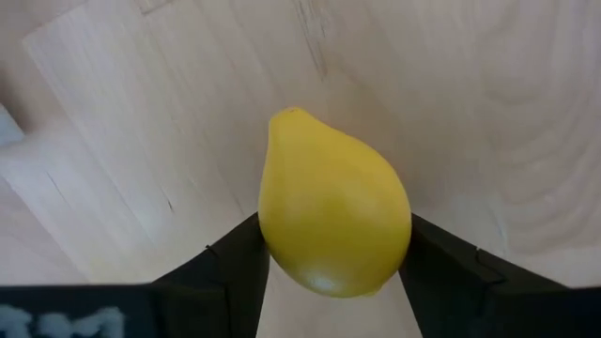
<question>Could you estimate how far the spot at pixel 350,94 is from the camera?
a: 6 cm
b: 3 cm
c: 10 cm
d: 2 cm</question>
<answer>c: 10 cm</answer>
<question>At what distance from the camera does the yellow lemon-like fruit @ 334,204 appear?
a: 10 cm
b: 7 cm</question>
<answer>b: 7 cm</answer>
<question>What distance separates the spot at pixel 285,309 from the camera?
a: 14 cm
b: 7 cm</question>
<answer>a: 14 cm</answer>
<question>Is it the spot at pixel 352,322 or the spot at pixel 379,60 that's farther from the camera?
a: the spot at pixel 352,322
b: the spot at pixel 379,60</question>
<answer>a: the spot at pixel 352,322</answer>
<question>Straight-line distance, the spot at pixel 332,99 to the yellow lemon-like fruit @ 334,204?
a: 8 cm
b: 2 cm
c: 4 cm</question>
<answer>c: 4 cm</answer>
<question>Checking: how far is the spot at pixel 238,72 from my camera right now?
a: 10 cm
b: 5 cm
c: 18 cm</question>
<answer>a: 10 cm</answer>
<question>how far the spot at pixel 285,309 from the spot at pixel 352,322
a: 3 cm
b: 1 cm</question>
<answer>a: 3 cm</answer>
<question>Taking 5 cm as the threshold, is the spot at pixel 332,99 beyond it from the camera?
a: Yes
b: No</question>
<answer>a: Yes</answer>
